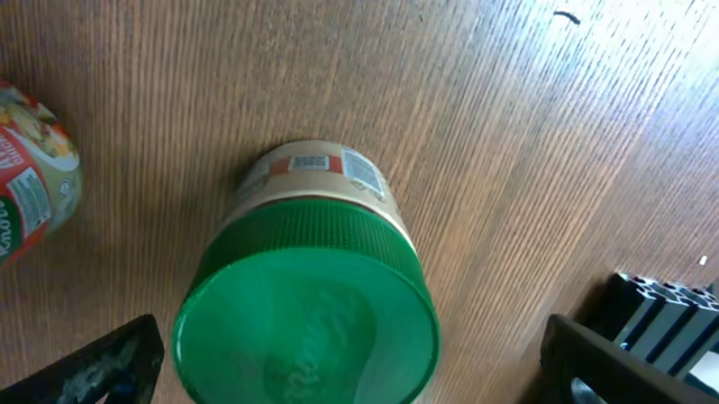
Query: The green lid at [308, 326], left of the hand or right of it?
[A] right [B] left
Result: B
